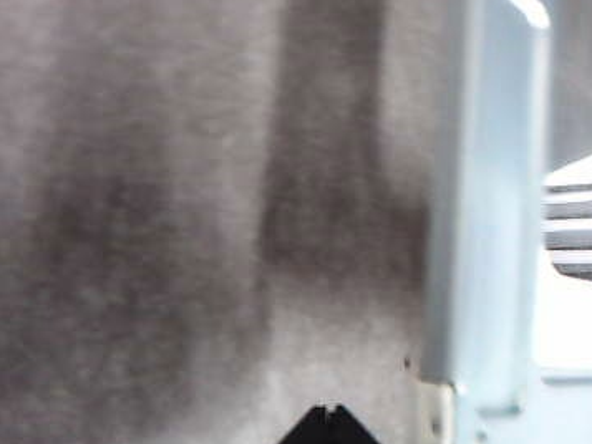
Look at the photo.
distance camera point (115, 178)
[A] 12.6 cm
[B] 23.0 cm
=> [A]
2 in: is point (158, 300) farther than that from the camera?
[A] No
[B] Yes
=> [B]
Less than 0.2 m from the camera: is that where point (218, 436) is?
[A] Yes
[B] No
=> [A]
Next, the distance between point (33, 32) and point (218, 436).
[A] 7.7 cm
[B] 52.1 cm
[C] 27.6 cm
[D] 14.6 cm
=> [A]
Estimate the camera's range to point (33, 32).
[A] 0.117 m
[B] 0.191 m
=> [A]
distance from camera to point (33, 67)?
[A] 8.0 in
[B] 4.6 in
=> [B]
